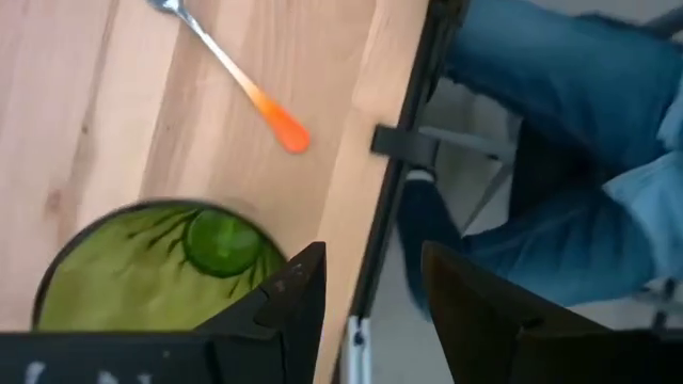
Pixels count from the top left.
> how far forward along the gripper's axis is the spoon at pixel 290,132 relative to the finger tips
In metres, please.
0.197 m.
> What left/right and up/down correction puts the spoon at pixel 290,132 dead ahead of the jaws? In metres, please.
Left 0.056 m, then up 0.005 m.
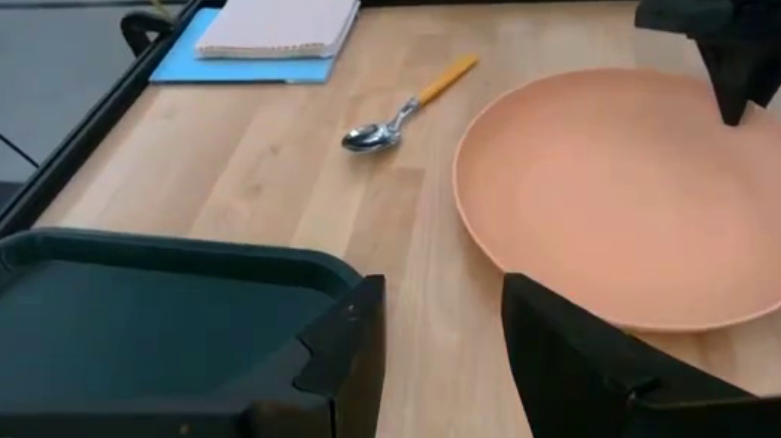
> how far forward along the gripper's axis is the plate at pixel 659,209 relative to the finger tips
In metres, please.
0.249 m.
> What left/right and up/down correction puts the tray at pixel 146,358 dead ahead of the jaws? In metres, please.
Left 0.192 m, then down 0.155 m.
